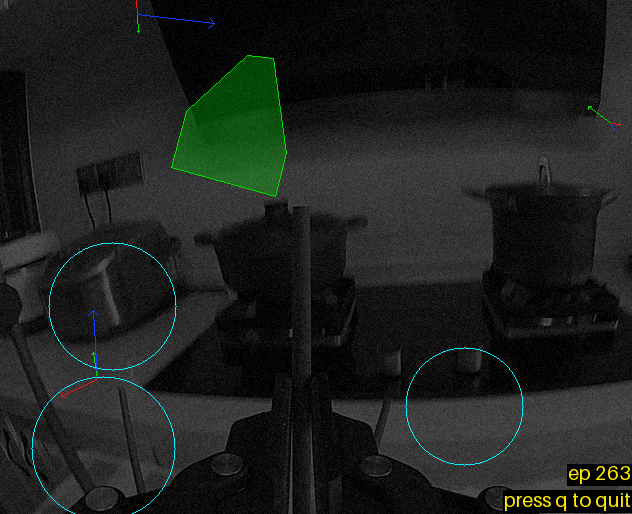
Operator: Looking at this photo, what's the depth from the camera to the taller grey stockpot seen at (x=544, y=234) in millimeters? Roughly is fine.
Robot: 531 mm
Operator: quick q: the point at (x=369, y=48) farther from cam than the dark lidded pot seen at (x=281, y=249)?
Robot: yes
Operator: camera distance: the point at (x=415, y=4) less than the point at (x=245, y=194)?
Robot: yes
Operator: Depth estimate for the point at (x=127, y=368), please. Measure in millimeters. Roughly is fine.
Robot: 602 mm
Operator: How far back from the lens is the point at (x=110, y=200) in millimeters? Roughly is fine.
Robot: 1066 mm
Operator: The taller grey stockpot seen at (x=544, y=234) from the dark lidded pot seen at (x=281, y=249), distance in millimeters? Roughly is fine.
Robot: 401 mm
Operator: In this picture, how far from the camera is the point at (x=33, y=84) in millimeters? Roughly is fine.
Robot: 1035 mm
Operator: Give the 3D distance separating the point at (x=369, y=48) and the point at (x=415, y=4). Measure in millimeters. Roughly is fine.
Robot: 130 mm
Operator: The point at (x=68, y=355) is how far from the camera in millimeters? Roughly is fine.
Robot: 676 mm
